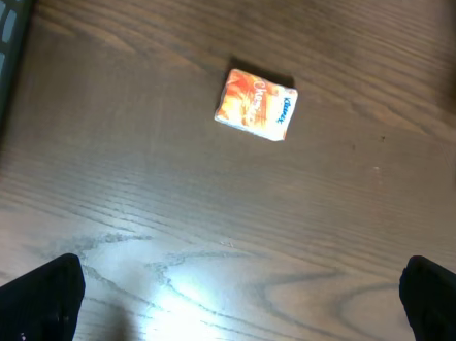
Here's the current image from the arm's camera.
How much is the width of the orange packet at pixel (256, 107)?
7.2 centimetres
